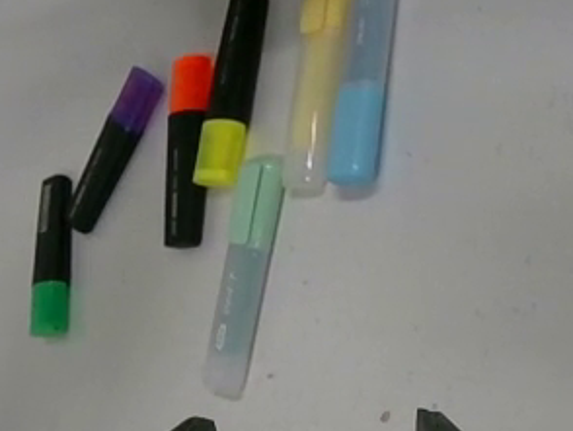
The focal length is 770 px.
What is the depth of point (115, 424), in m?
0.441
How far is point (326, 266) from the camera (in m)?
0.360
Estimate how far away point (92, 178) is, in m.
0.462
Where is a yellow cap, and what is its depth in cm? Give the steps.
Location: (225, 139)
Endpoints: (215, 186), (227, 119)
Span in the image = √((227 − 215)² + (186 − 119)²) = 68 px
Actual span ≈ 3.5 cm
Distance from the camera = focal length × actual span ÷ span in the image = 770 × 3.5 ÷ 68 = 39.6 cm
